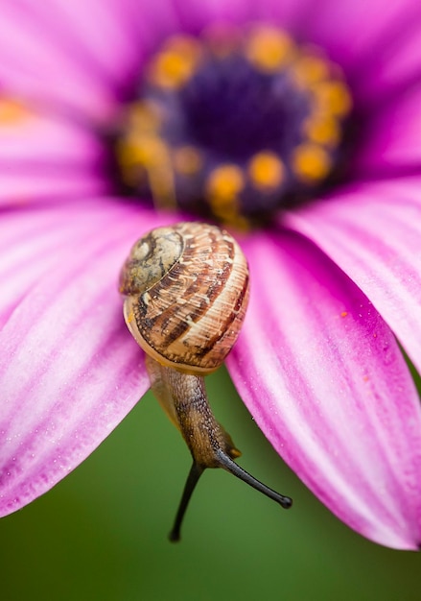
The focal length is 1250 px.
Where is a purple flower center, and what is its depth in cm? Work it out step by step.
Location: (233, 123)
Edge pixels: (118, 154), (348, 94)
Span in pixels = √((348 - 118)² + (154 - 94)²) = 238 px
Physical span ≈ 1.7 cm
Depth = focal length × physical span / span in pixels = 1250 × 1.7 / 238 = 8.9 cm
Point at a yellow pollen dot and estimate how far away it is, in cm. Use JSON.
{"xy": [175, 62], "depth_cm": 9.3}
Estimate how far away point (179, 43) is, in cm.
9.5
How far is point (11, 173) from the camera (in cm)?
8.2
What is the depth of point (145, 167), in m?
0.09
